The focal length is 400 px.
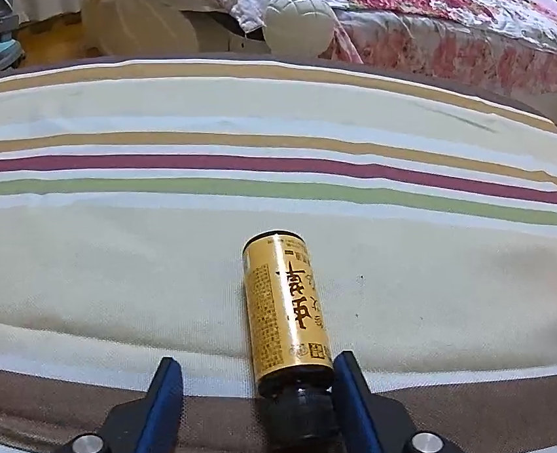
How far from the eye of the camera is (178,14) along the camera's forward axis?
2.414 feet

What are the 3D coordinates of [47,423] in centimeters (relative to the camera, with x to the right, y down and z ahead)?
(-7.3, 6.1, 10.0)

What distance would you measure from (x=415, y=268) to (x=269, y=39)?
0.416 m

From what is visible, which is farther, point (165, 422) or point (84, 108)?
point (84, 108)

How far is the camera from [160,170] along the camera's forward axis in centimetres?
19.1

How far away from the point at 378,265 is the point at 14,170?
0.627 ft

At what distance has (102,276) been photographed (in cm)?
14.3

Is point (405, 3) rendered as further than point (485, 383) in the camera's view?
Yes

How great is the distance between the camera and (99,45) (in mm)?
1772

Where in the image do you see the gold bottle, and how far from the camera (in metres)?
[287, 313], 0.117 metres

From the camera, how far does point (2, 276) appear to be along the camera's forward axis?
0.136 metres

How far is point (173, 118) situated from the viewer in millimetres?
226

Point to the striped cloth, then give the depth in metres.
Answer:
(55, 254), 0.147 metres

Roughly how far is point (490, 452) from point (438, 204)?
124mm

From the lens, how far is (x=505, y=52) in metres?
0.797

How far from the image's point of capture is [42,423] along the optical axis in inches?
3.93

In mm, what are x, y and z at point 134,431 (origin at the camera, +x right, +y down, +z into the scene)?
(-32, 45, 77)

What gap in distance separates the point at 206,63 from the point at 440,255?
0.711 feet

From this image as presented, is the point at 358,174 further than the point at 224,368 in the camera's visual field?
Yes
